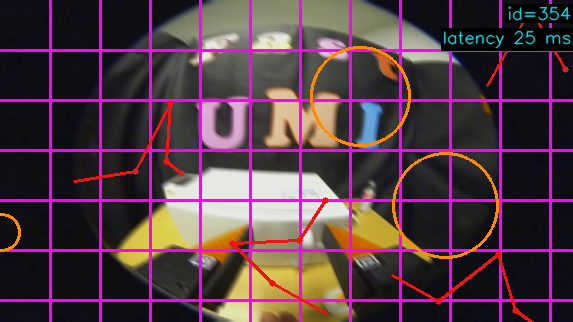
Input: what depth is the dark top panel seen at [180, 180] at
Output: 52.3 centimeters
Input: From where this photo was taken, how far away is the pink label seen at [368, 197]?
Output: 58.2 centimeters
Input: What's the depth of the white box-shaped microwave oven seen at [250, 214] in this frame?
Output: 24.1 centimeters
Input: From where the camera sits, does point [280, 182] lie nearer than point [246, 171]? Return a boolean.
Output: true
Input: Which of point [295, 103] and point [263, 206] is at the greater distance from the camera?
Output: point [295, 103]
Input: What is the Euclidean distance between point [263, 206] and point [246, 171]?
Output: 23.2 centimeters
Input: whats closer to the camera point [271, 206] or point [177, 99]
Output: point [271, 206]
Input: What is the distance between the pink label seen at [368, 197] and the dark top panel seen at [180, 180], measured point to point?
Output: 87.8 centimeters
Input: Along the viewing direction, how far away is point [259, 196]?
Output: 31.1 centimeters
